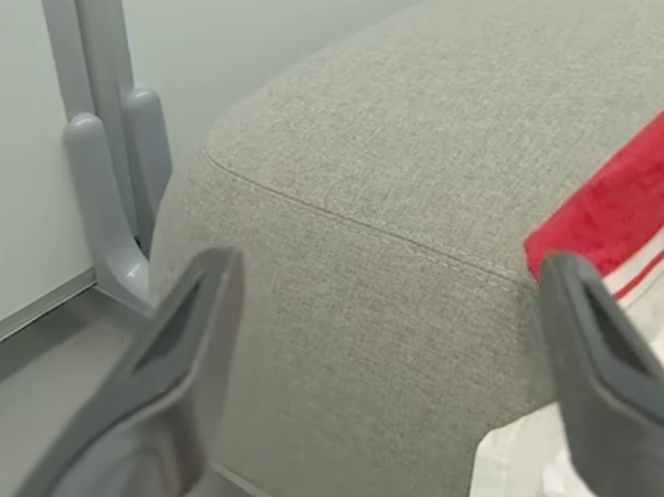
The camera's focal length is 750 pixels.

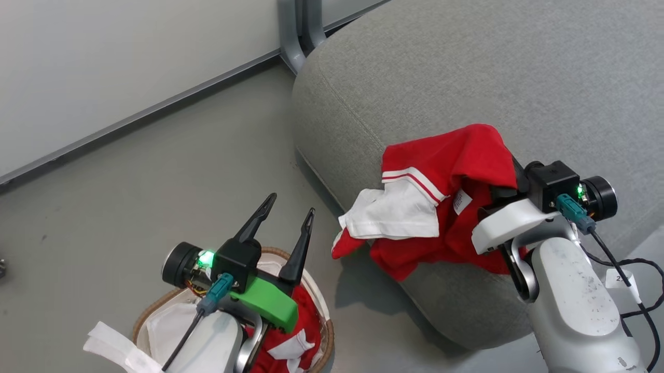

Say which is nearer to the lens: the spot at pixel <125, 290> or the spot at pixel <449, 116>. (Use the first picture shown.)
The spot at pixel <449, 116>

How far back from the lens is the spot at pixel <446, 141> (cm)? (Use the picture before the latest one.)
40.8 centimetres

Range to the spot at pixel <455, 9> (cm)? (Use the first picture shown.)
57.1 centimetres

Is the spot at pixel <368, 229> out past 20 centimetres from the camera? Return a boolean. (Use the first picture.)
True

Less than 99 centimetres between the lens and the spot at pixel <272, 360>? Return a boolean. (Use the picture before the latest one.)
True

